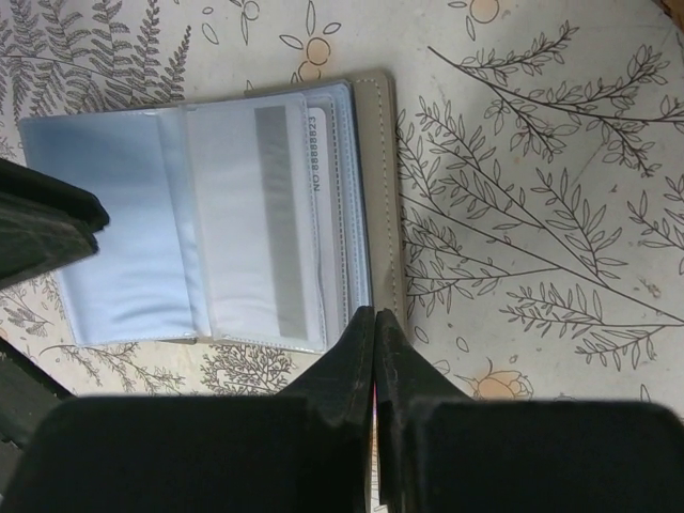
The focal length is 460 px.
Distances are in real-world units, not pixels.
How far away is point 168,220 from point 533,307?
0.146 meters

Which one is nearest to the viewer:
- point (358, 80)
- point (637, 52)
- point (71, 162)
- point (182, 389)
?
point (637, 52)

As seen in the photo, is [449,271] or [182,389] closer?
[449,271]

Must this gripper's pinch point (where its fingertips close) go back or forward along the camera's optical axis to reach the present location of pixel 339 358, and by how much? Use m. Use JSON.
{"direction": "back", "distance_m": 0.050}

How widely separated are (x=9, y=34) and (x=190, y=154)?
128mm

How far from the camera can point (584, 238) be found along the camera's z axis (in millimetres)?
138

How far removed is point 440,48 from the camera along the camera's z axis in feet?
0.477

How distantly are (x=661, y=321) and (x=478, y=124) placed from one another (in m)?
0.083

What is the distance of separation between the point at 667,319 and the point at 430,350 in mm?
78

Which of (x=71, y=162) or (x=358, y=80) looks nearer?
(x=358, y=80)

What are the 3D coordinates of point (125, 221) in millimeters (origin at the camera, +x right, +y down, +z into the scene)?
(-86, -14, 192)

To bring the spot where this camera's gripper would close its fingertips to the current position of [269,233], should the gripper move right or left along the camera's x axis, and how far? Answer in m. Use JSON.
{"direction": "left", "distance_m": 0.038}

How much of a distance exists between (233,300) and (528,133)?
12.9 cm

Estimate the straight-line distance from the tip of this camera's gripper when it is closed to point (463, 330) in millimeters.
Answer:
36

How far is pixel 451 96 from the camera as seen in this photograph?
14.7cm

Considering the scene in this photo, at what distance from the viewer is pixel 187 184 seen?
19.1 centimetres

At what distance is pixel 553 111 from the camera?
135mm

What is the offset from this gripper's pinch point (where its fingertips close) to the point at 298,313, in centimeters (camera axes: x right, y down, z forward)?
(-2.8, 0.3, 3.5)

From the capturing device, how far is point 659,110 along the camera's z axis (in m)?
0.122

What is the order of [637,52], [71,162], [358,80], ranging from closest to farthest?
[637,52] → [358,80] → [71,162]

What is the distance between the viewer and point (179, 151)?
18.8 centimetres

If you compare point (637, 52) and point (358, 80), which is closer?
point (637, 52)

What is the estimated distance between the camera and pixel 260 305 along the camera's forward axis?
0.190m

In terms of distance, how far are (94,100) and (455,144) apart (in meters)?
0.168

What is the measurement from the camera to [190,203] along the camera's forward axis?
0.630 feet

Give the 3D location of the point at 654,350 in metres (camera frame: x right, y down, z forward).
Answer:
(0.098, 0.029, 0.136)

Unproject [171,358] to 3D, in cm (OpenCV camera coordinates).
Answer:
(-8.5, 5.1, 23.7)
